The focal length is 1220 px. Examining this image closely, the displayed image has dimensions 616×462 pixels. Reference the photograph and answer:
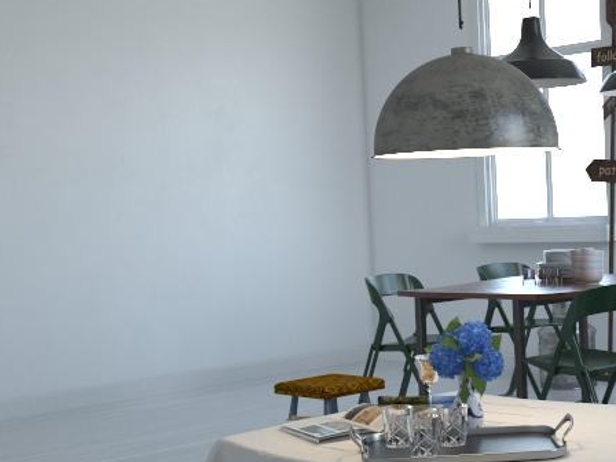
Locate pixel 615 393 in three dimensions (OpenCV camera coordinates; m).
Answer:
(2.23, 1.18, 8.66)

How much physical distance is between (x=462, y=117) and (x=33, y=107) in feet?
21.2

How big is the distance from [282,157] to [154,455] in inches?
160

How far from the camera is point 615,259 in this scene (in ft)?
30.7

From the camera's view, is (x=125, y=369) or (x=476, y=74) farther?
(x=125, y=369)

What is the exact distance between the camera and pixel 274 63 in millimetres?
10881

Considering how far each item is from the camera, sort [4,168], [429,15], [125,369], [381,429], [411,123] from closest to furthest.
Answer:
[411,123], [381,429], [4,168], [125,369], [429,15]

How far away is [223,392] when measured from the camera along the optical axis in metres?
9.92

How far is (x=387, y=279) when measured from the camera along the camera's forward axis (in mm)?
8032

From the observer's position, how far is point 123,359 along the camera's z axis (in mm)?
9873

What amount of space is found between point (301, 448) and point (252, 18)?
24.5ft

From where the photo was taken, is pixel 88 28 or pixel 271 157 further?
pixel 271 157

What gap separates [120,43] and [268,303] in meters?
2.56

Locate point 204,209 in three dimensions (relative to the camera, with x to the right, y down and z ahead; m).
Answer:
(-0.86, -0.18, 10.38)

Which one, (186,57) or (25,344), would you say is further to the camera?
(186,57)

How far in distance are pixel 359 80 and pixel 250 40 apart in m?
1.28

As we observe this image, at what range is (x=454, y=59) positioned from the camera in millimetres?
3662

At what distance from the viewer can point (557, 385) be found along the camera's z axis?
901 cm

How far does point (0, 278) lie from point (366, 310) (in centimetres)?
362

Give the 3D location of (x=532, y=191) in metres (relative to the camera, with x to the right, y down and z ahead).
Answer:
(1.88, -0.33, 10.06)

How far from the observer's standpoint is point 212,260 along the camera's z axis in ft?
34.2

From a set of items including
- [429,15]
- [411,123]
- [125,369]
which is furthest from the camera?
[429,15]

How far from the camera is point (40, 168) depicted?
947cm
